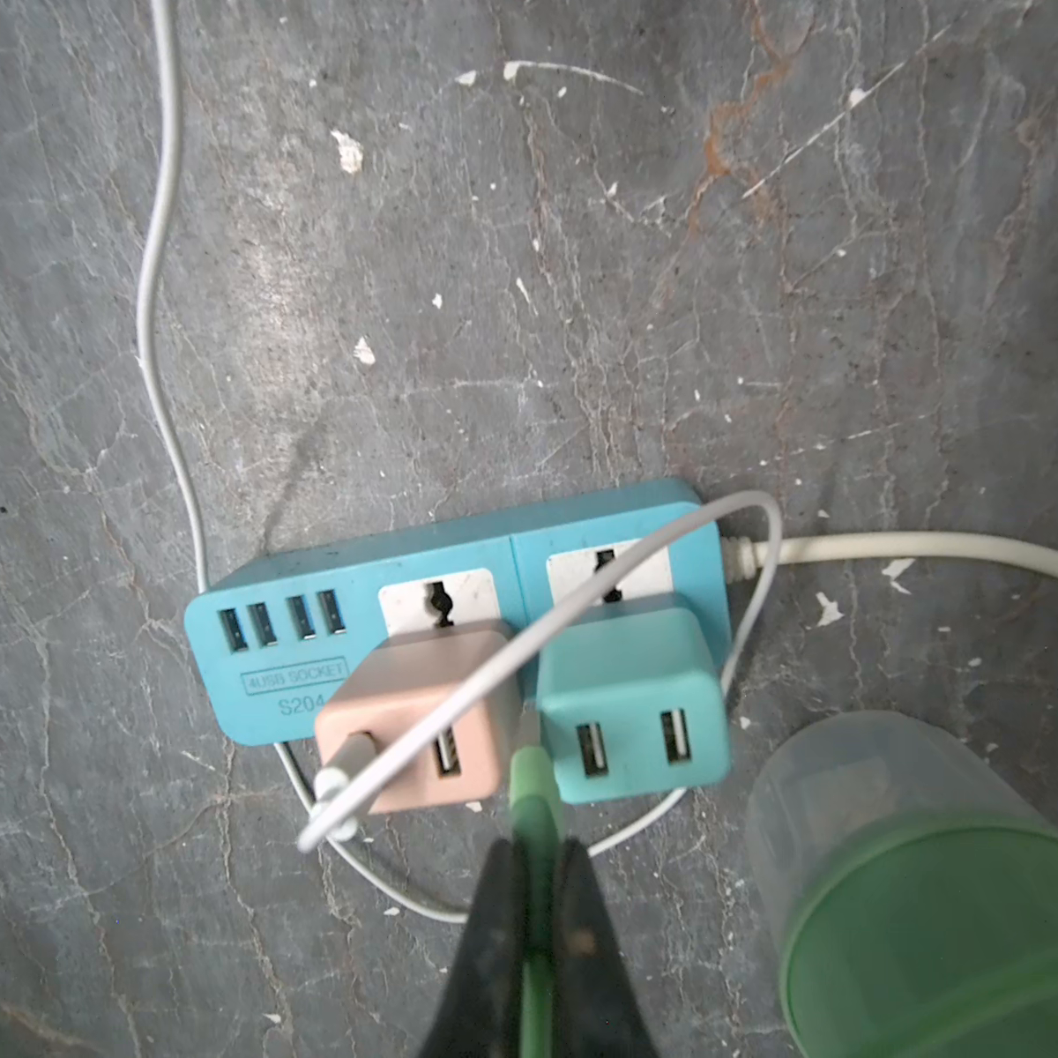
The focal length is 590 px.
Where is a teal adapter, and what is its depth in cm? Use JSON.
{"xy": [629, 685], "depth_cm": 12.4}
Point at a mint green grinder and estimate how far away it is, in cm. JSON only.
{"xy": [917, 879], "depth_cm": 13.4}
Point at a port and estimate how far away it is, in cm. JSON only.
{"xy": [593, 755], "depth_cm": 12.8}
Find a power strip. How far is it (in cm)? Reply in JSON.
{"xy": [282, 629], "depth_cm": 17.3}
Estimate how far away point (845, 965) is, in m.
0.129
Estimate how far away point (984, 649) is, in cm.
19.3
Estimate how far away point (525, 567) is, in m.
0.163
